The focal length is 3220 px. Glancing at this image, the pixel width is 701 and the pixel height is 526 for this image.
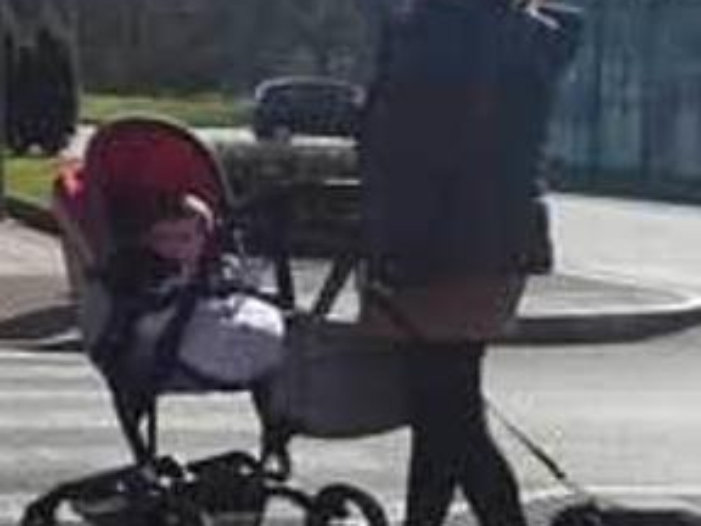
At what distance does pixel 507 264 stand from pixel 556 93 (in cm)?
58

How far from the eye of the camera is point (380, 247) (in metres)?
8.19

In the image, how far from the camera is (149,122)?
933 cm

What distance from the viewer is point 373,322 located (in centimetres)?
839

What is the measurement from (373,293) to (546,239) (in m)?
0.47

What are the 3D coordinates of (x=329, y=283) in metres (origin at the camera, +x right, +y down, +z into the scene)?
(-0.06, 0.06, 9.06)

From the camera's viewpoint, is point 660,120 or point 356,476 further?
point 660,120

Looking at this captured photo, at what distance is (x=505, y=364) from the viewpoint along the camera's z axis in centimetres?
1899

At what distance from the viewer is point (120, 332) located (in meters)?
8.99

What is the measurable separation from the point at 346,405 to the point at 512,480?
1.67ft

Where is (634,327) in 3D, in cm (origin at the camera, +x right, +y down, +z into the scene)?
(187, 43, 2124)

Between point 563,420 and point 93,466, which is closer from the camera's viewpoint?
point 93,466

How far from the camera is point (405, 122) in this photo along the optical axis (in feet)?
26.7

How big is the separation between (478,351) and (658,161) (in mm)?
58001

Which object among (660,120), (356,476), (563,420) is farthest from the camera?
(660,120)

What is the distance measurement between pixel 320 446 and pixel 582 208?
2902 cm

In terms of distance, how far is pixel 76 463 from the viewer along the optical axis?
43.0ft

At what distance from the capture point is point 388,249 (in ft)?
26.8

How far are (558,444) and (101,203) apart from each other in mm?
5576

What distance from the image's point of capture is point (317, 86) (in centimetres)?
5933

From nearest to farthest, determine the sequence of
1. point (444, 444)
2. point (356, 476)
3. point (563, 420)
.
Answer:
point (444, 444) < point (356, 476) < point (563, 420)

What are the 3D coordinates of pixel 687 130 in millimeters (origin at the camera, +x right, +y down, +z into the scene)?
(6965, -2746, 66326)
